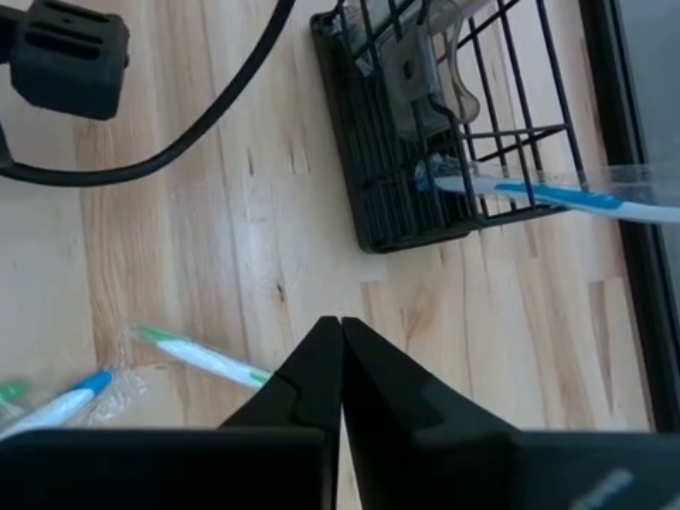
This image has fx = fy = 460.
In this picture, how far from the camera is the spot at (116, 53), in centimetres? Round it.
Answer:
15 cm from the camera.
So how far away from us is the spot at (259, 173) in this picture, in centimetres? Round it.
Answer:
That's 27 cm.
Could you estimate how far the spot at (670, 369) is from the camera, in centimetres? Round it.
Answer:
39 cm.
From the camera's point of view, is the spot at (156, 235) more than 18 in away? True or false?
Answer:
false
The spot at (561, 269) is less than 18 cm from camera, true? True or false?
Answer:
false
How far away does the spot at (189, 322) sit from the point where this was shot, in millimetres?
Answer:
It's roughly 243 mm from the lens.
